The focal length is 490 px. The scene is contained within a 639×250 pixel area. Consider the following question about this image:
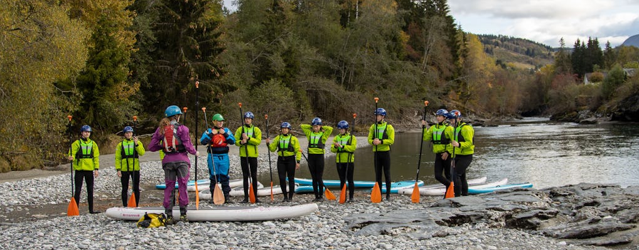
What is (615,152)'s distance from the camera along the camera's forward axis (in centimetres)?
2493

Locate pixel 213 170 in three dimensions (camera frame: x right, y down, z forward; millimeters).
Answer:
(-2298, 989, 10691)

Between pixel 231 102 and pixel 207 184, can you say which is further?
pixel 231 102

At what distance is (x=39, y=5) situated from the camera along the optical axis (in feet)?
46.8

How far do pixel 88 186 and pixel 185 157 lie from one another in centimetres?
367

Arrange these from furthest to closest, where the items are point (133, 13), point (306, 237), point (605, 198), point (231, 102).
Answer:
point (231, 102), point (133, 13), point (605, 198), point (306, 237)

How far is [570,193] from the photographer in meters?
11.5

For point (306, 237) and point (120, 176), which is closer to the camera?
point (306, 237)

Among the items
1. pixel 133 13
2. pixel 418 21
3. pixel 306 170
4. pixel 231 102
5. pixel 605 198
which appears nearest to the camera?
pixel 605 198

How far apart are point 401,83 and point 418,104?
3.39 meters

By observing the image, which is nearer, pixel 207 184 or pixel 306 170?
pixel 207 184

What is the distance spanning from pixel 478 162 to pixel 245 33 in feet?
81.3

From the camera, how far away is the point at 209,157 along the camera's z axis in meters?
10.9

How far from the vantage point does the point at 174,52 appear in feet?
93.6

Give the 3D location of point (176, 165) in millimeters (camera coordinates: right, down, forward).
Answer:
(-2348, 663, 8058)

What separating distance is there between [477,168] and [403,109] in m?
30.9

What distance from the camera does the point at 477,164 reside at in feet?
72.7

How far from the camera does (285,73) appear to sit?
41285mm

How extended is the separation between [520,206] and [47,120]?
14680 mm

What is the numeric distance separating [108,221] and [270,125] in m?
29.0

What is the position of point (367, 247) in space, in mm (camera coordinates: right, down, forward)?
(713, 1812, 7300)

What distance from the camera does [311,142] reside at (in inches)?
442

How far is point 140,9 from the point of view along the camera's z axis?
3022cm
